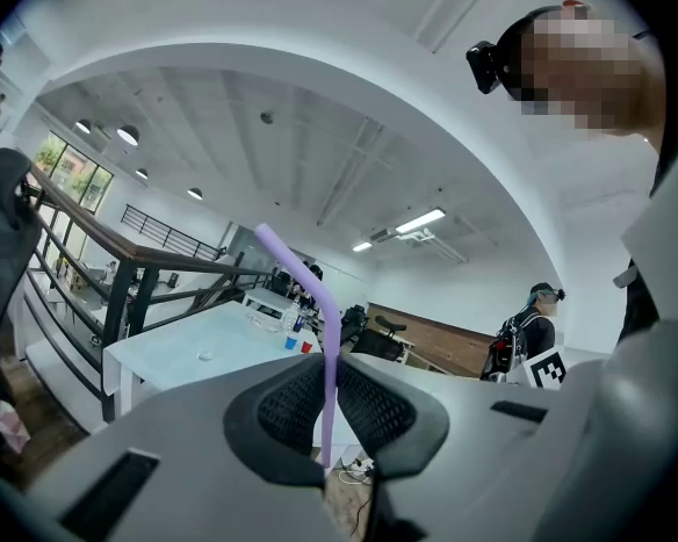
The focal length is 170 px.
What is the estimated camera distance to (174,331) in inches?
21.59

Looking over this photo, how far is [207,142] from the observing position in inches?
133.84

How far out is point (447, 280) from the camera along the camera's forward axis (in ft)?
12.66

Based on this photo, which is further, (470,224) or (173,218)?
(173,218)

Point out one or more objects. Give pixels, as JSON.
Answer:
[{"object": "bent purple straw", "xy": [331, 333]}]

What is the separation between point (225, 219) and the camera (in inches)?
211.90

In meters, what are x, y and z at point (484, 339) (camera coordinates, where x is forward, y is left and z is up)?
(2.558, -2.626, -1.237)

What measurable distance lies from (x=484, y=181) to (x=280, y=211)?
626.9 centimetres

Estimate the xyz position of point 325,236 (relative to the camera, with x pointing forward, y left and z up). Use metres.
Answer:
(6.509, 0.500, 1.318)

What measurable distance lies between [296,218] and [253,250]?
6.646 ft

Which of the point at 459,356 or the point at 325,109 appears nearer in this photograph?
the point at 325,109

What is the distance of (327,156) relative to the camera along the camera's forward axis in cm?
320.3

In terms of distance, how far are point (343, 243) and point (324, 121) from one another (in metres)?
4.52

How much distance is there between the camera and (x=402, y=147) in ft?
7.75

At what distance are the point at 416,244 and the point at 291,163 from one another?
3661 mm

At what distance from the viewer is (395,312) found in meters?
5.28

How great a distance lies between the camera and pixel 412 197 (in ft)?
11.10

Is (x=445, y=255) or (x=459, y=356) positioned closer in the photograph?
(x=459, y=356)
